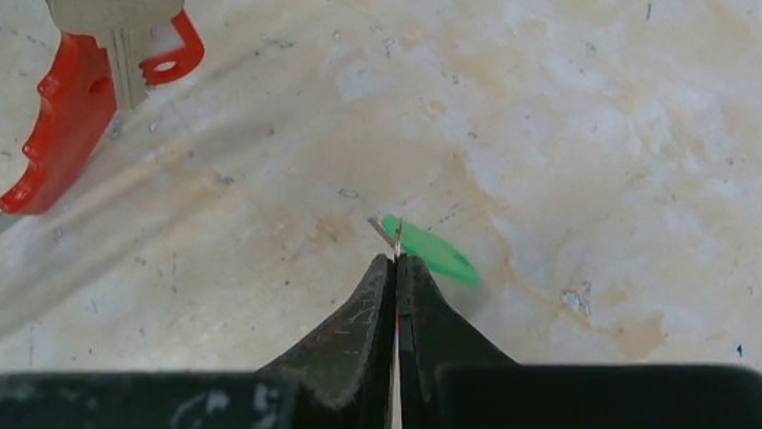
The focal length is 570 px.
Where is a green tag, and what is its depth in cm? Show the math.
Location: (442, 259)
Opposite edges: (383, 217), (477, 282)
Span in the image = sqrt((477 - 383)^2 + (282 - 217)^2) = 114 px
Actual span ≈ 4.0 cm
Distance = focal length * actual span / span in the image = 570 * 4.0 / 114 = 20.0 cm
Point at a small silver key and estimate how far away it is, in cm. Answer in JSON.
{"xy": [119, 19], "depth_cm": 13.7}
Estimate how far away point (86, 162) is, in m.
0.191
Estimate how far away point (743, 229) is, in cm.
21.1
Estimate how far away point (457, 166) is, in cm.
20.4
